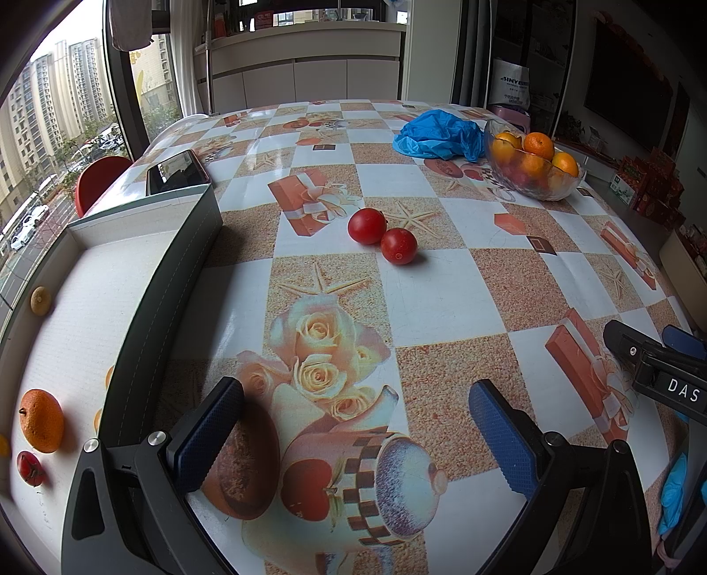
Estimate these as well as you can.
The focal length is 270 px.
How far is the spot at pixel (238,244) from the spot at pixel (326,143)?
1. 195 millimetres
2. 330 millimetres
1.

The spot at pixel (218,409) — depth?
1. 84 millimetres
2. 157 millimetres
1.

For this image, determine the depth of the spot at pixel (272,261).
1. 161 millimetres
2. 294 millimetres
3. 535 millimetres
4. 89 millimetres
1.

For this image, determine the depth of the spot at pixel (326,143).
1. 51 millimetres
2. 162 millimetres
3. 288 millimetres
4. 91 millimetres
3.

